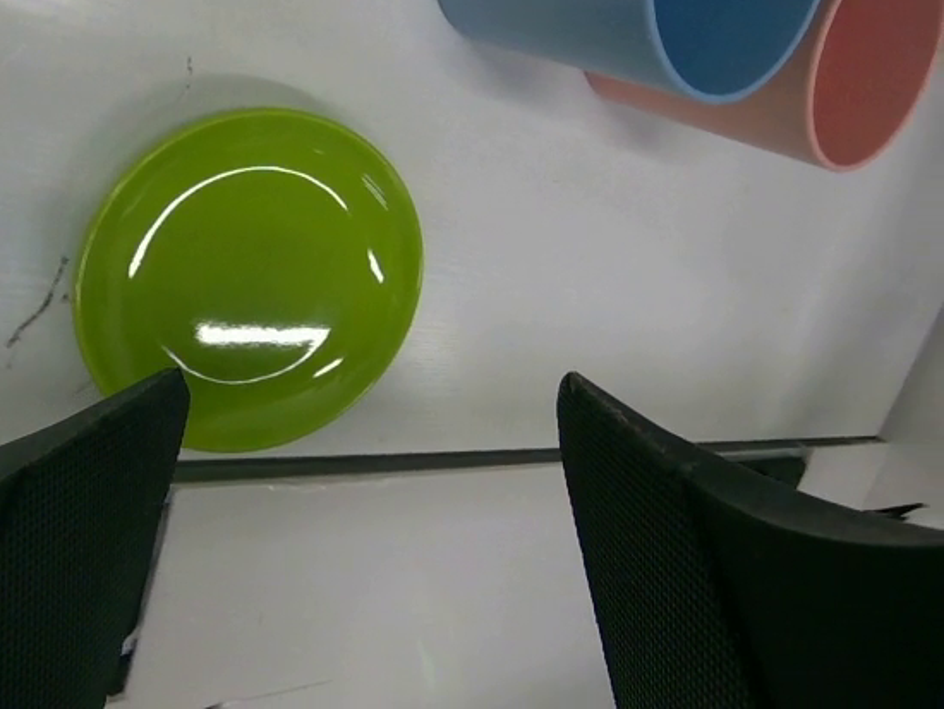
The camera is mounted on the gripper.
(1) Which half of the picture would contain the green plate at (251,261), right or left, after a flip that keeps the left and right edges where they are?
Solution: left
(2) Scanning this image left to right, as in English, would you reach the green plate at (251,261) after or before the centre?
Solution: before
